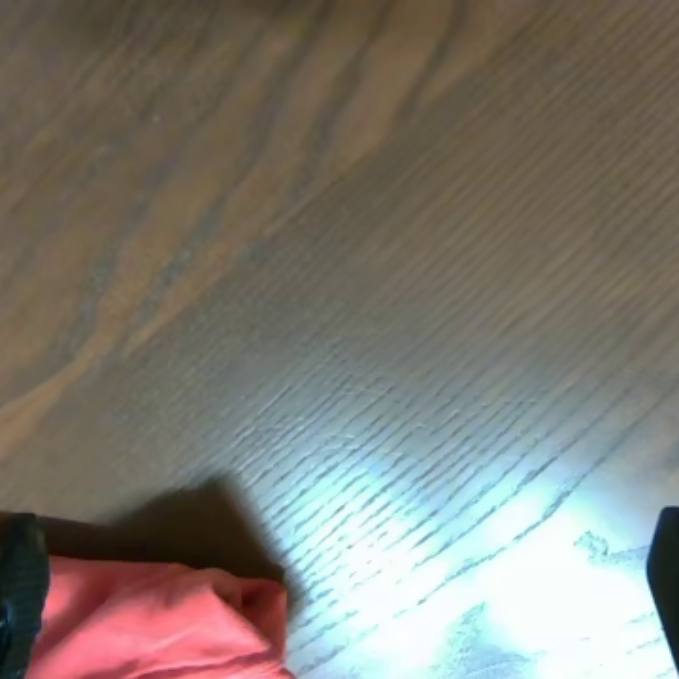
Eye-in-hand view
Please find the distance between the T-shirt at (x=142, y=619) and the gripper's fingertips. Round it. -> Straight-line range from the fingertips to the T-shirt at (x=142, y=619): 21 centimeters.
